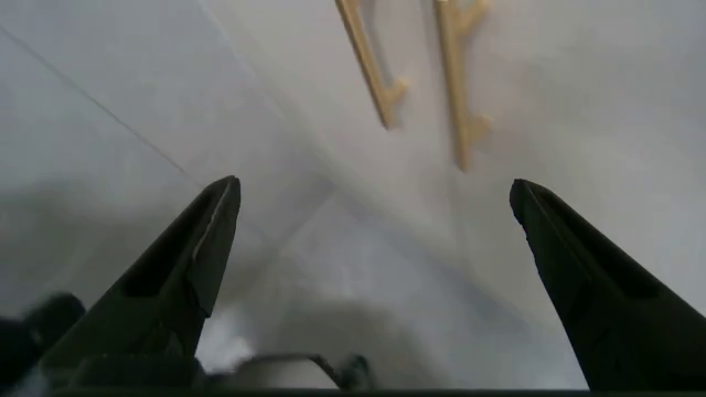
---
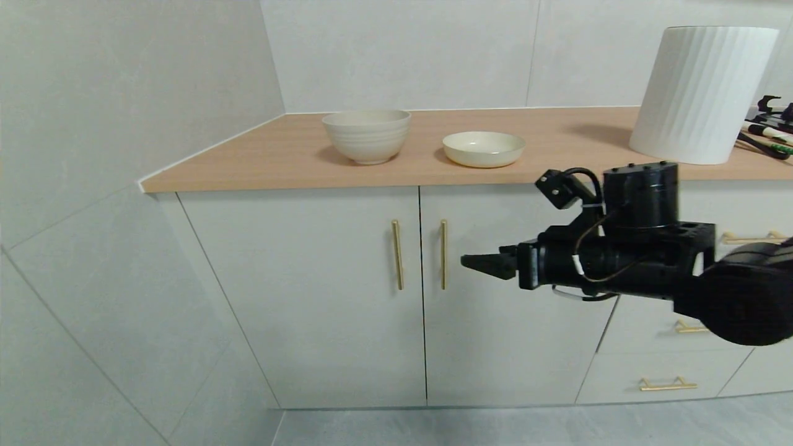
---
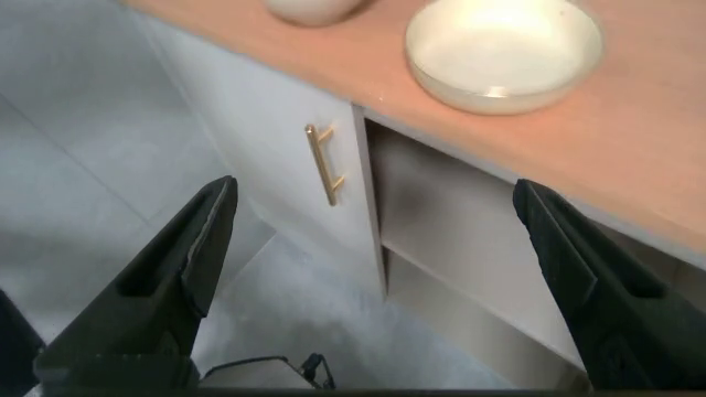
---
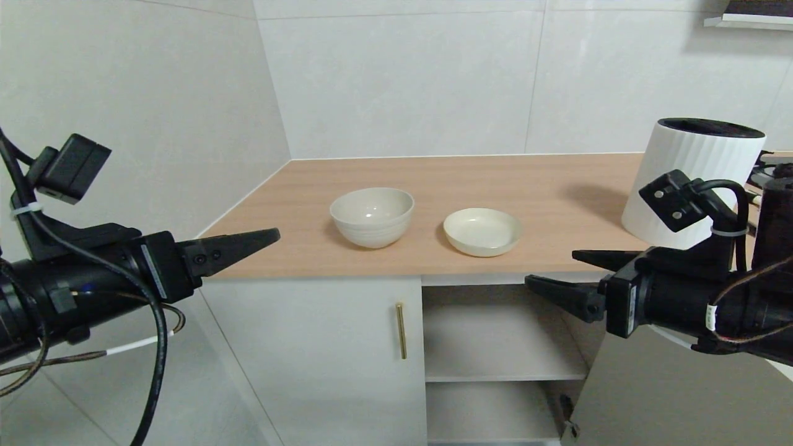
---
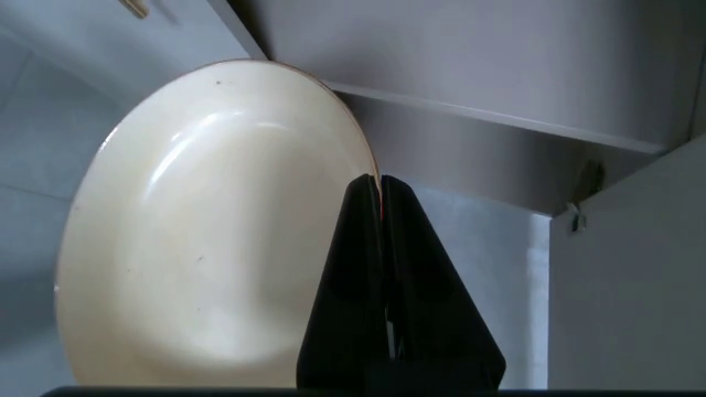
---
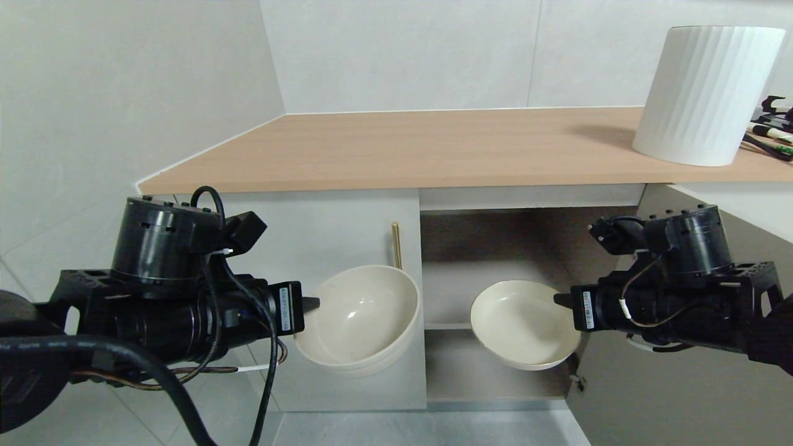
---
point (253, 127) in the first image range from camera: 0.735 m
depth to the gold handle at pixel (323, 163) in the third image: 0.452 m
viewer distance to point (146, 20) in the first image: 0.529 m
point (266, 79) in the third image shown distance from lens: 0.434 m
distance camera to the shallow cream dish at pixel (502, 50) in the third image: 0.305 m
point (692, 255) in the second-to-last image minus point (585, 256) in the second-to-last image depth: -0.186 m
